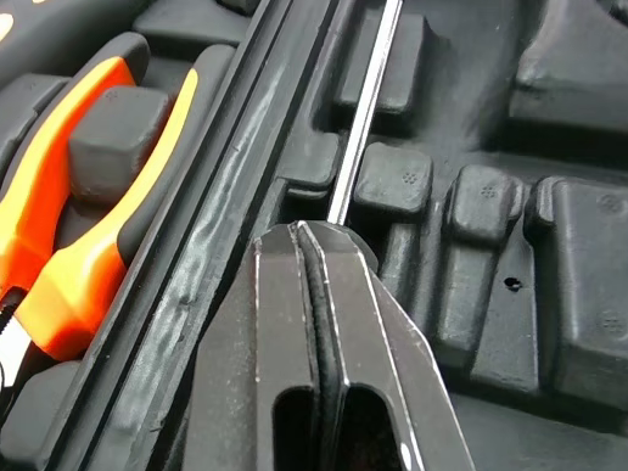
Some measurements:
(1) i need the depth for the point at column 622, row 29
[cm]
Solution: around 13.1 centimeters
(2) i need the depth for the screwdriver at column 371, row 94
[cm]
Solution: around 13.1 centimeters
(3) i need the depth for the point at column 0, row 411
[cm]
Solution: around 9.3 centimeters
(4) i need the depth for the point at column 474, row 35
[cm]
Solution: around 15.9 centimeters
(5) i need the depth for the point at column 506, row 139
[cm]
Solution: around 13.3 centimeters
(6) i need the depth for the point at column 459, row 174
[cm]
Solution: around 11.9 centimeters
